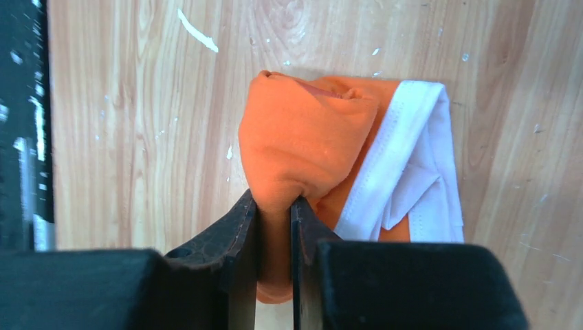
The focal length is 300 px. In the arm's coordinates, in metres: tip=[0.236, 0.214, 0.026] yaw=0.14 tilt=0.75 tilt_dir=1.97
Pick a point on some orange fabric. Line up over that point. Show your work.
Orange fabric: at (310, 123)
Where the gripper would land: (286, 189)
Offset right in the picture ≈ 0.020 m
Offset up in the picture ≈ 0.038 m
Picture right, in the arm's axes = (cos(yaw), sin(yaw)) = (cos(0.14), sin(0.14)) = (0.990, 0.140)
Picture up, in the arm's axes = (-sin(yaw), cos(yaw)) = (-0.140, 0.990)
Move = offset right × picture right + offset up × picture up = 0.020 × (0.990, 0.140) + 0.038 × (-0.140, 0.990) = (0.014, 0.040) m
Target = tip + move = (0.236, 0.214) + (0.014, 0.040) = (0.250, 0.254) m
Distance to move = √(0.014² + 0.040²) = 0.042 m
Lined up before the move (within 0.02 m)? 0.042 ≥ 0.02, so no
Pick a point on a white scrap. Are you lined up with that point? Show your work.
White scrap: at (205, 39)
Where the gripper would land: (286, 189)
Offset right in the picture ≈ -0.047 m
Offset up in the picture ≈ 0.084 m
Picture right, in the arm's axes = (cos(yaw), sin(yaw)) = (cos(0.14), sin(0.14)) = (0.990, 0.140)
Picture up, in the arm's axes = (-sin(yaw), cos(yaw)) = (-0.140, 0.990)
Move = offset right × picture right + offset up × picture up = -0.047 × (0.990, 0.140) + 0.084 × (-0.140, 0.990) = (-0.058, 0.077) m
Target = tip + move = (0.236, 0.214) + (-0.058, 0.077) = (0.178, 0.291) m
Distance to move = √((-0.058)² + 0.077²) = 0.096 m
Lined up (within 0.02 m)? 0.096 ≥ 0.02, so no
